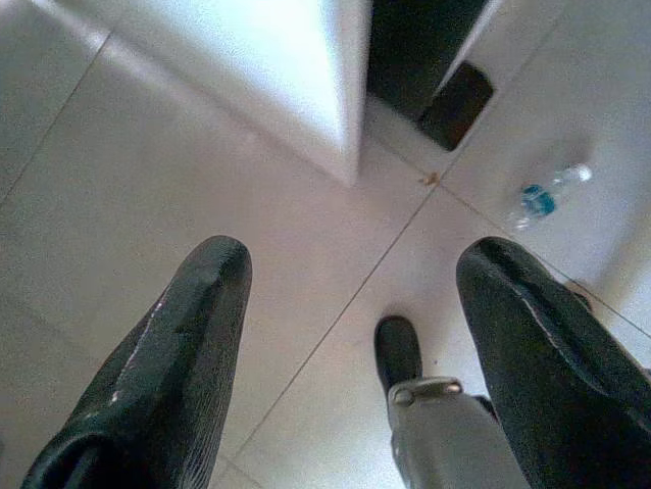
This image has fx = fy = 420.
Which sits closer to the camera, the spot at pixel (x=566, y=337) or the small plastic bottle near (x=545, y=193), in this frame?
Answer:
The spot at pixel (x=566, y=337) is nearer.
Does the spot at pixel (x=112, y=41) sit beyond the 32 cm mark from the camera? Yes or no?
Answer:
yes
